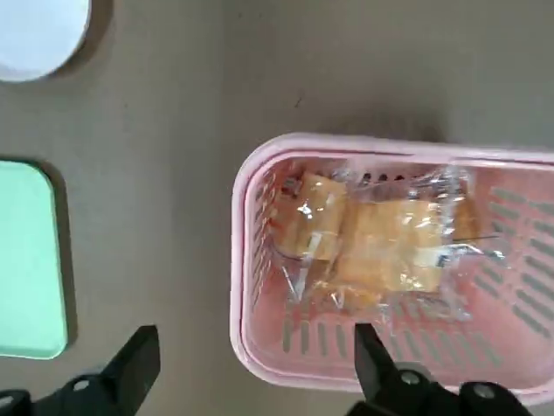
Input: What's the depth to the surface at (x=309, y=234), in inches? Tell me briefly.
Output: From the lens, the surface at (x=309, y=234) is about 11.6 in away.
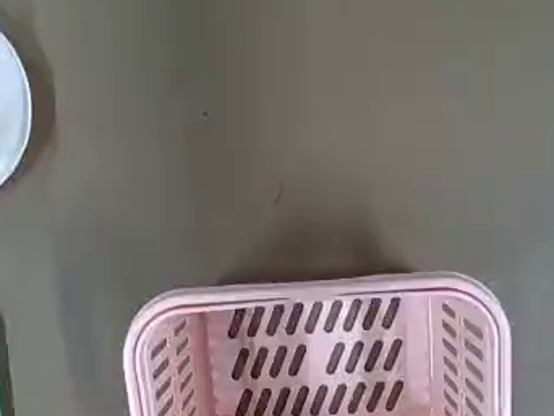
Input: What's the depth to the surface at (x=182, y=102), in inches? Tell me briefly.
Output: From the lens, the surface at (x=182, y=102) is about 22.8 in away.
